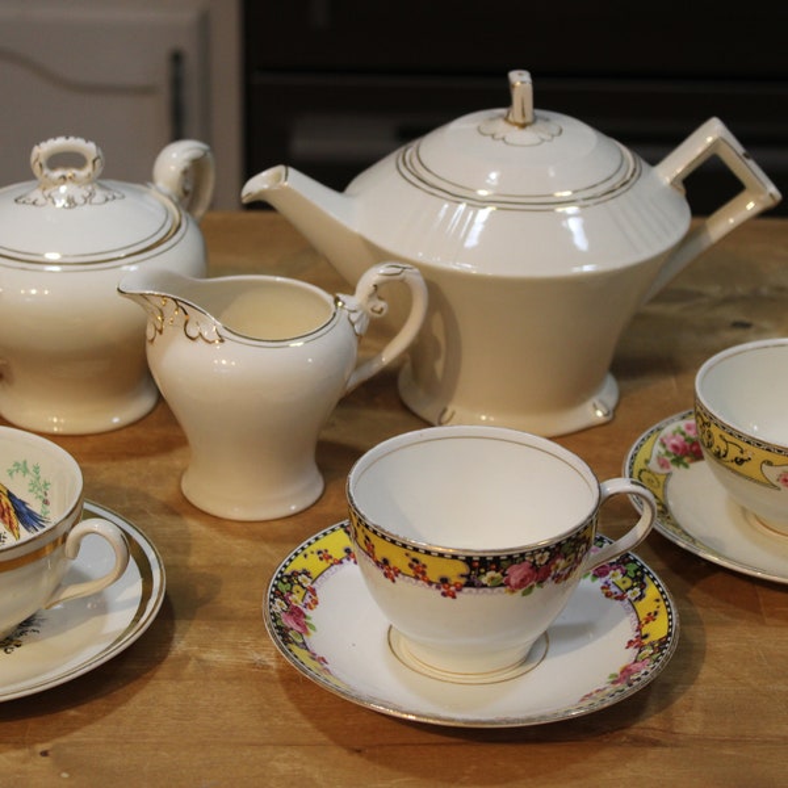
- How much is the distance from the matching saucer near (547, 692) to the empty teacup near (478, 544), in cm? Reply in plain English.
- It's about 7.4 cm.
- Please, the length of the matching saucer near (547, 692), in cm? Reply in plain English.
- I'd put the matching saucer near (547, 692) at 14.7 cm.
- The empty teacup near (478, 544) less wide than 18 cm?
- Yes.
